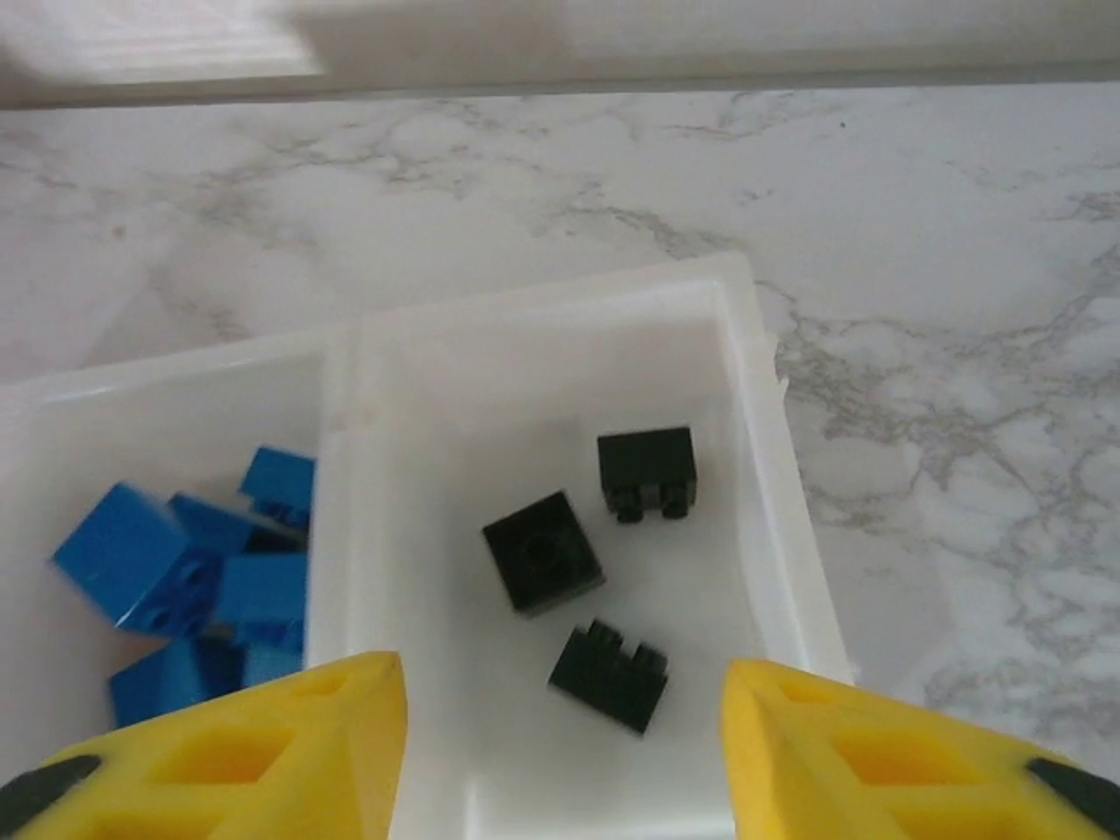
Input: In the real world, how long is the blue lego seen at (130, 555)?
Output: 5.0 centimetres
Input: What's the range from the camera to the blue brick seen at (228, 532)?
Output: 24.2 centimetres
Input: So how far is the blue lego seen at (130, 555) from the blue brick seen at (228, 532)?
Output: 3.4 centimetres
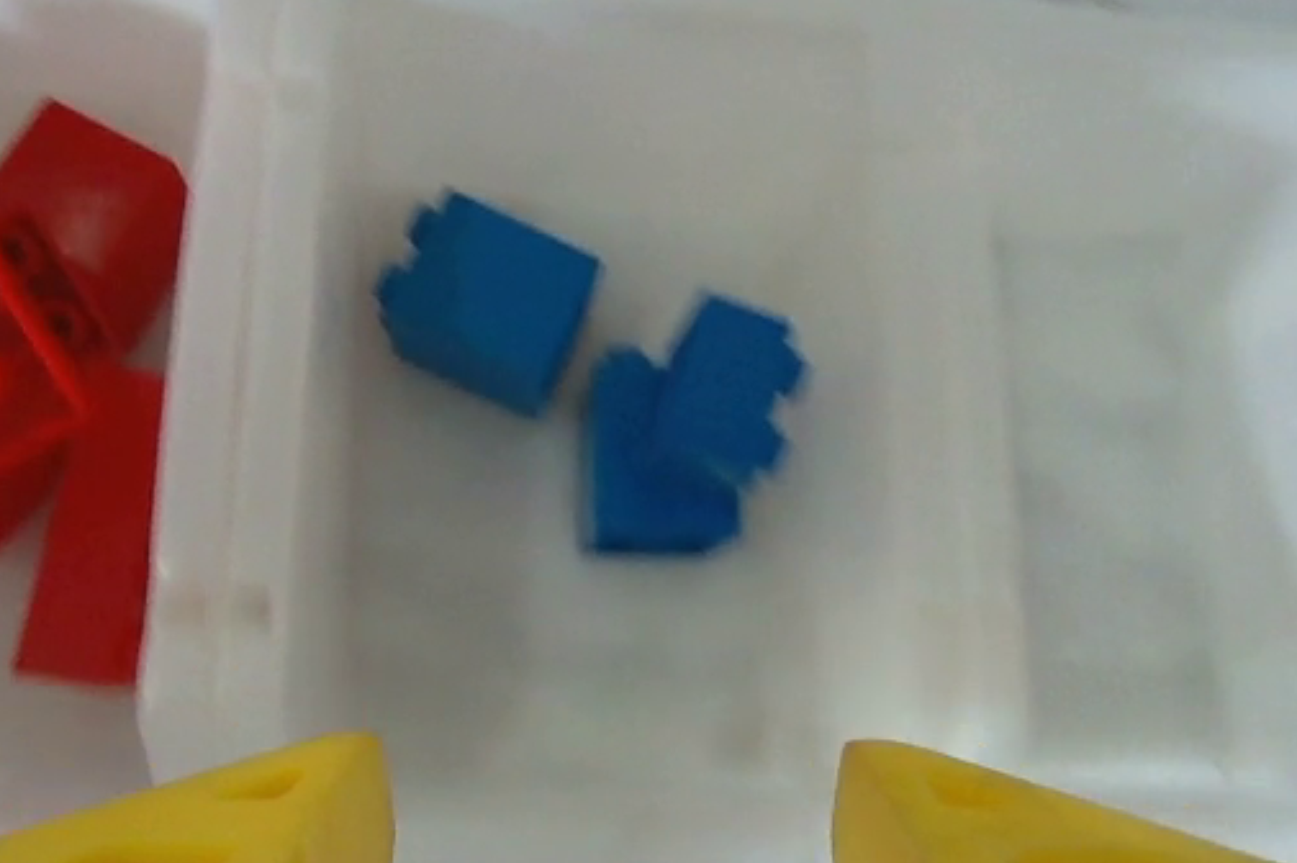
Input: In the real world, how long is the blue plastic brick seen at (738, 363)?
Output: 3.3 centimetres
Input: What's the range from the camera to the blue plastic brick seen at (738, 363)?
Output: 18.9 centimetres
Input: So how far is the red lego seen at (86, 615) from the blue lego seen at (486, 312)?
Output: 9.8 centimetres
